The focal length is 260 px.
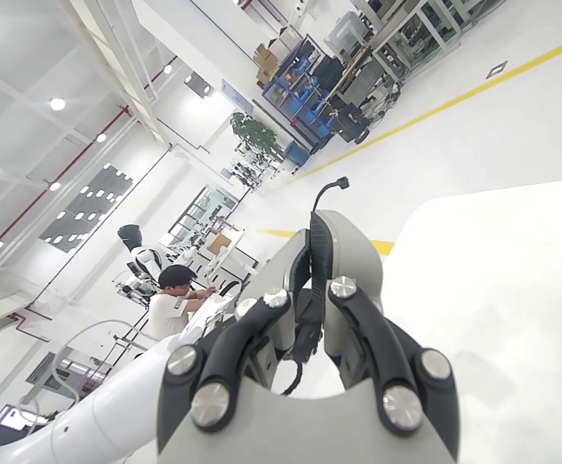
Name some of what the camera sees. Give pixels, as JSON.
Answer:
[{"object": "black zip tie", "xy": [342, 183]}]

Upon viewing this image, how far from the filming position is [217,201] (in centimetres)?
647.0

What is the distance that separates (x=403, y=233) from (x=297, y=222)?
2.989 meters

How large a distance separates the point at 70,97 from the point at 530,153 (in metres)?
6.862

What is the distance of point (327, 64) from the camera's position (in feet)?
13.362

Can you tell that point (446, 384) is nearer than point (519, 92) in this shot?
Yes

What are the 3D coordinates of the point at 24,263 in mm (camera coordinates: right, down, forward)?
(-5291, 645, 5966)

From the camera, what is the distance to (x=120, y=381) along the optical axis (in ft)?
1.031

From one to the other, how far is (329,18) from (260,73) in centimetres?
148.7

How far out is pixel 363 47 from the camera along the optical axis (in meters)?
3.465

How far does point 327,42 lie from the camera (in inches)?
143.29

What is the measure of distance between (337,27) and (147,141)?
511.6cm

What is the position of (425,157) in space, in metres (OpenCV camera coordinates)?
(1.180, -0.609, 1.897)

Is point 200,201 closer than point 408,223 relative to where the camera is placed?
No

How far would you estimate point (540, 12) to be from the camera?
66.46 inches

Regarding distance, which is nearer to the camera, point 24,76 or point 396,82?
point 396,82

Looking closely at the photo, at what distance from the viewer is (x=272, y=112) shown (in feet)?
16.072

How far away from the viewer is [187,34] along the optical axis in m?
4.283
